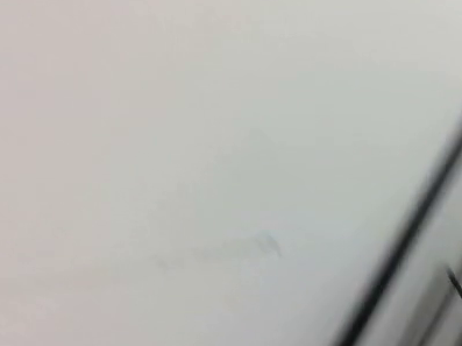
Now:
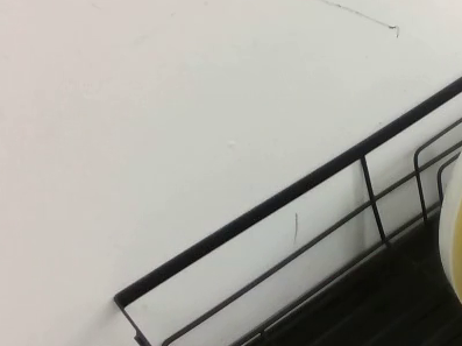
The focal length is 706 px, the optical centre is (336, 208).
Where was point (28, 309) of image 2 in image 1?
out of view
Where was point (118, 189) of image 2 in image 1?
out of view
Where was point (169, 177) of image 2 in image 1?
out of view
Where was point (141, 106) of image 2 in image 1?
out of view
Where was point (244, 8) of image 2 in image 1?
out of view
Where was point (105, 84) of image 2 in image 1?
out of view
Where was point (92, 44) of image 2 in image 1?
out of view
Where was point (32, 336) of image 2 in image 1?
out of view
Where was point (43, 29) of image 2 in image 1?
out of view
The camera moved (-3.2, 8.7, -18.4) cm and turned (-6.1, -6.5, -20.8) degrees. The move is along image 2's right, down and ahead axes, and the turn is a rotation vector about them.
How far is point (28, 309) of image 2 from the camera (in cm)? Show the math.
Match in image 1: out of view, so can't triangulate
Depth ≈ 41.5 cm
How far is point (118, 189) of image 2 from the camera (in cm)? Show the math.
Match in image 1: out of view, so can't triangulate
Depth ≈ 40.4 cm
